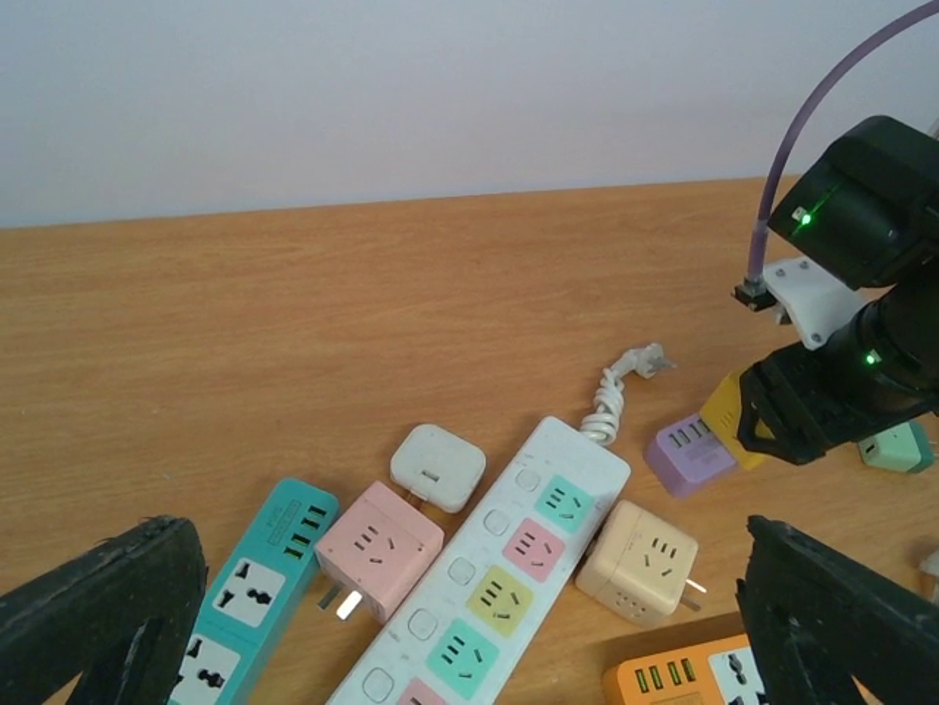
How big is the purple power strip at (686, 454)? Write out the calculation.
Actual size ≈ 5.1 cm
Opposite edges: (667, 427), (707, 484)
Size in pixels = √((707 − 667)² + (484 − 427)²) = 70 px
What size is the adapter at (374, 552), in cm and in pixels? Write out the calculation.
Actual size ≈ 6.0 cm
Opposite edges: (348, 586), (410, 506)
Size in pixels = √((410 − 348)² + (586 − 506)²) = 101 px
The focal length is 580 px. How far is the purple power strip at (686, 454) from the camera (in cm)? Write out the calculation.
Depth = focal length × actual size / size in pixels = 580 × 5.1 / 70 = 42.3 cm
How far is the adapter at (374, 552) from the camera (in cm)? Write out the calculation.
Depth = focal length × actual size / size in pixels = 580 × 6.0 / 101 = 34.5 cm
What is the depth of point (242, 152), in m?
0.573
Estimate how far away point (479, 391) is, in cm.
50.4
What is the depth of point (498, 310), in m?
0.565
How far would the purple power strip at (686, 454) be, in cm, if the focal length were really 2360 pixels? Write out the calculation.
Depth = focal length × actual size / size in pixels = 2360 × 5.1 / 70 = 171.9 cm
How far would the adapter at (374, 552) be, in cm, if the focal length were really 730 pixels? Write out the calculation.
Depth = focal length × actual size / size in pixels = 730 × 6.0 / 101 = 43.4 cm
